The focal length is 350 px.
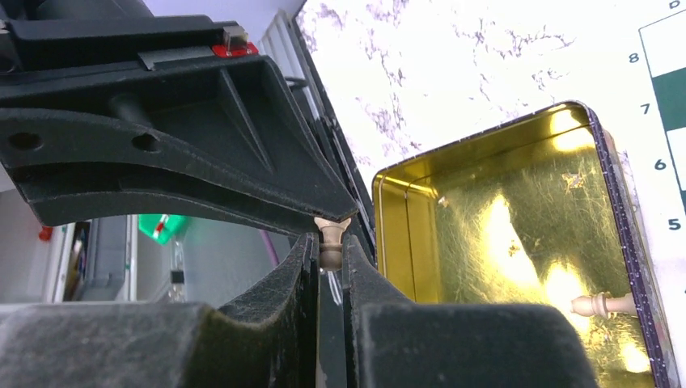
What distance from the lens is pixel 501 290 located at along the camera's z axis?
0.262 meters

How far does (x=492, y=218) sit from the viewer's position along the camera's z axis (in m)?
0.278

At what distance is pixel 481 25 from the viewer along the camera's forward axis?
31.9 centimetres

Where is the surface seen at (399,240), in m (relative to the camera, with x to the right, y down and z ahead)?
(0.048, 0.039, 0.309)

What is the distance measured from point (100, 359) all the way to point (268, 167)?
113 mm

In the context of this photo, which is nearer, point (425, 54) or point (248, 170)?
point (248, 170)

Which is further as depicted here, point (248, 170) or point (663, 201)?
point (663, 201)

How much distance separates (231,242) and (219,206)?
1.621 ft

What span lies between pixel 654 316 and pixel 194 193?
0.748 feet

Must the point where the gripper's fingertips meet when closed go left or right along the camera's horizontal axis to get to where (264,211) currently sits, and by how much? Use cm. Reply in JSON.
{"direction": "left", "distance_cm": 2.9}

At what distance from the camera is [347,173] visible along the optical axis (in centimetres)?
42.4

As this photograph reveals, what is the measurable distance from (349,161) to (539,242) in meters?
0.233

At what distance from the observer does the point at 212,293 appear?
2.104 ft

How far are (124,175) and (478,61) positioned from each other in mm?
296

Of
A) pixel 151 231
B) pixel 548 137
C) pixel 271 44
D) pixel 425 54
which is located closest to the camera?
pixel 548 137

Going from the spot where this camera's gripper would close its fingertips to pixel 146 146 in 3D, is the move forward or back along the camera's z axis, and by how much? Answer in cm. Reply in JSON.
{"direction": "back", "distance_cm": 2.7}

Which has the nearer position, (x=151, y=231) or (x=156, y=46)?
(x=156, y=46)

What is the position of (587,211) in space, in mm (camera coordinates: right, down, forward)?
(161, 10, 231)

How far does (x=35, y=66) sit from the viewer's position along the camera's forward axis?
11.3cm

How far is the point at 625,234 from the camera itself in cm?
18.0

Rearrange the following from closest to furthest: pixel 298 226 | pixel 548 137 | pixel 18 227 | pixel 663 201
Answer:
pixel 298 226
pixel 663 201
pixel 548 137
pixel 18 227

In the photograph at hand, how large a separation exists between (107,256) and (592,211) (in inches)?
99.86

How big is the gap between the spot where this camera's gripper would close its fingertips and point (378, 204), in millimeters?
164

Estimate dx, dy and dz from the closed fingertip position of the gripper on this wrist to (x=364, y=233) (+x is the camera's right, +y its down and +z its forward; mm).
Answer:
(27, 22, 238)

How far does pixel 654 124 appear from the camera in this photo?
0.703 feet

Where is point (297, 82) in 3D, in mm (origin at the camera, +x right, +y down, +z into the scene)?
(-71, -170, 528)

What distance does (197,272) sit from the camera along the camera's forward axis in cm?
71.0
